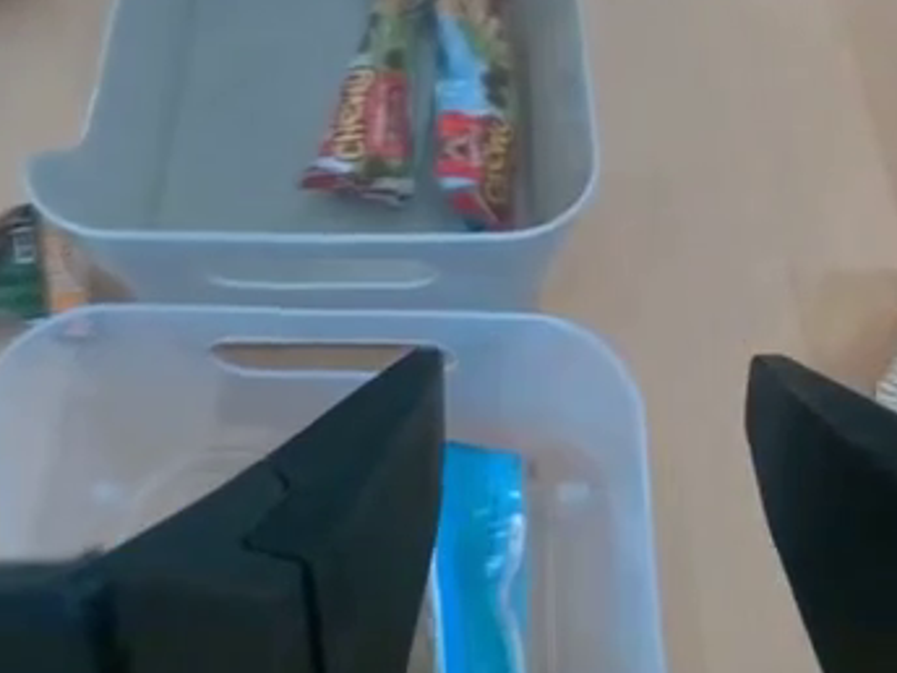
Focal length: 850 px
How far is the blue bar at (478, 580) from the end effector fingertips, in millimeters? Format: JSON
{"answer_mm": 126}

